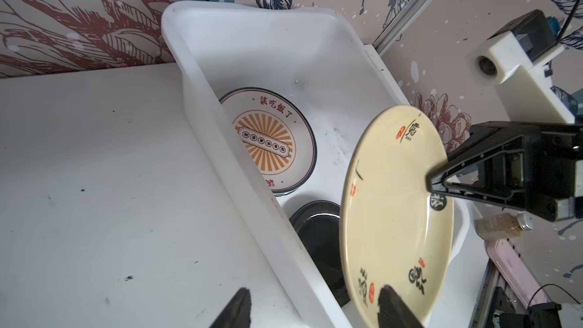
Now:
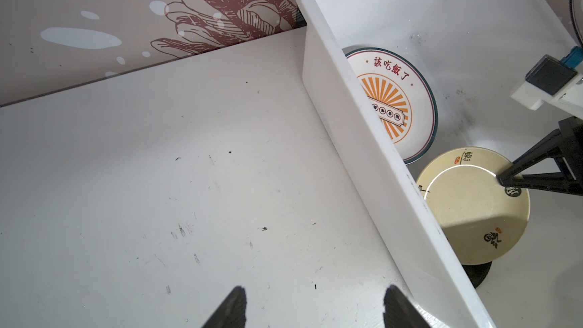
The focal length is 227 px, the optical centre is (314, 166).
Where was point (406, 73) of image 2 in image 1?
[290, 112]
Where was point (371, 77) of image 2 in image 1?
[257, 113]
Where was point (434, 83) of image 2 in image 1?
[314, 121]
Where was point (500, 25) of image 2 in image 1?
[354, 81]
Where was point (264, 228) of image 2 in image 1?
[129, 277]
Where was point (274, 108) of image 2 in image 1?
[150, 140]
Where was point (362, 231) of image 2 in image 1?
[251, 261]
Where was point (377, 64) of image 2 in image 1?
[263, 102]
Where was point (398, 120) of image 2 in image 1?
[284, 152]
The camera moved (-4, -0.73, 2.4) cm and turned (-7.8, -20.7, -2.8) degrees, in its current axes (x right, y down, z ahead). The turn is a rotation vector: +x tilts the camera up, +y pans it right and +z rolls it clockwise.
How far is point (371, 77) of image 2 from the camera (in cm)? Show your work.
In image 1: (257, 113)
Lens distortion: small
Without the rotation = (257, 113) rotated by (7.8, 20.7, 2.8) degrees = (343, 80)
Parallax in x = 343 − 371 = -28 px
Pixels from centre = 343 − 314 = 29 px
Depth = (focal length × move right − pixels from centre × move ahead) ÷ parallax = (227 × (-4) − 29 × 2.4) ÷ (-28) = (-908 − 69.6) ÷ (-28) = -977.6 ÷ (-28) = 34.9 cm
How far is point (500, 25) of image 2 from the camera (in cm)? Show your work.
In image 1: (354, 81)
Lens distortion: small, but non-square pixels can throw off triangulation
Estimated depth ≈ 32.6 cm
